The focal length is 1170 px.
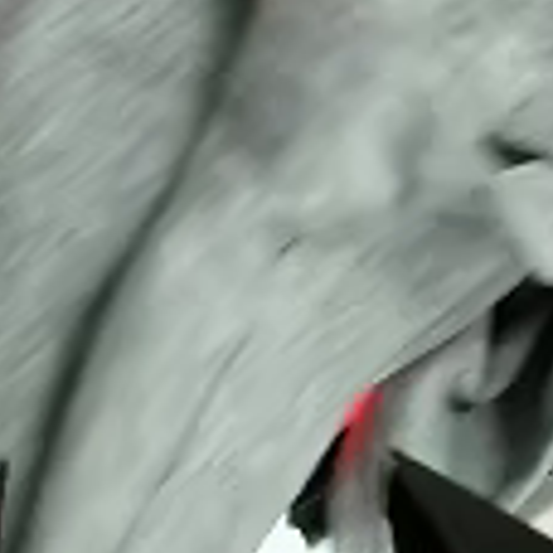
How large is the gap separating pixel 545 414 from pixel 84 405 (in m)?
0.178

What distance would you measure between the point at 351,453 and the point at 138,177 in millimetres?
122

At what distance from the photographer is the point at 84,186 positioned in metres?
0.324

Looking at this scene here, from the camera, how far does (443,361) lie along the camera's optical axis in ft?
1.262

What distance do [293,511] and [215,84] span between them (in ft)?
0.482

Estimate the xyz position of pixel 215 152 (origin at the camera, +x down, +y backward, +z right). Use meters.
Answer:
(-0.035, -0.334, -0.017)

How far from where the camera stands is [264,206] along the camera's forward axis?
12.95 inches

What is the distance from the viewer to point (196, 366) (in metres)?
0.317

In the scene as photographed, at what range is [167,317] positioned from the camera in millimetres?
314

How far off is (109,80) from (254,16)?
0.164 feet

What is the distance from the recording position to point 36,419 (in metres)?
0.313

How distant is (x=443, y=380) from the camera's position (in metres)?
0.389

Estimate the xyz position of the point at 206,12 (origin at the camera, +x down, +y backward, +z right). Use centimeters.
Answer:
(-7.8, -34.8, -2.1)

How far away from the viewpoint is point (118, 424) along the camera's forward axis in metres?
0.306

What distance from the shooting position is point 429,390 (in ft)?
1.268

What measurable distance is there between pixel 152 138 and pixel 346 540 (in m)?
0.158

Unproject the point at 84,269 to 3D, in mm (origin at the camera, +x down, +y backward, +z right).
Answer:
(-2, -322, -53)

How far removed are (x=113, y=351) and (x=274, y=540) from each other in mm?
117
